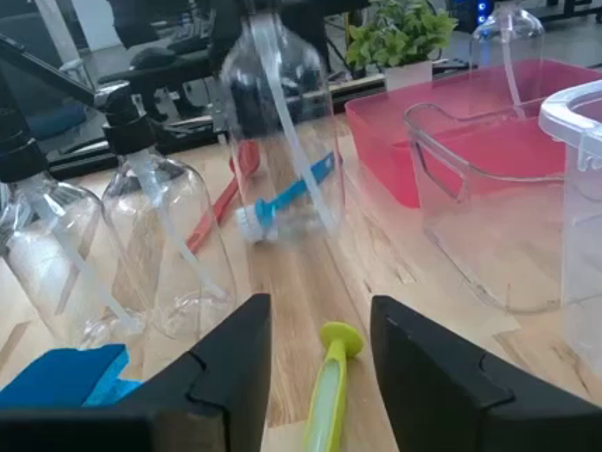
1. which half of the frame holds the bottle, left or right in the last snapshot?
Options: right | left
left
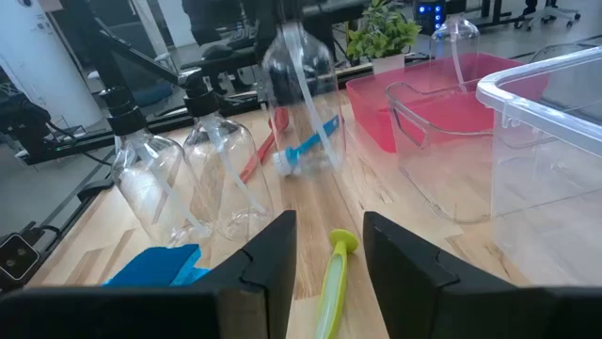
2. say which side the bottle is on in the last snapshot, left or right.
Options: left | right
left
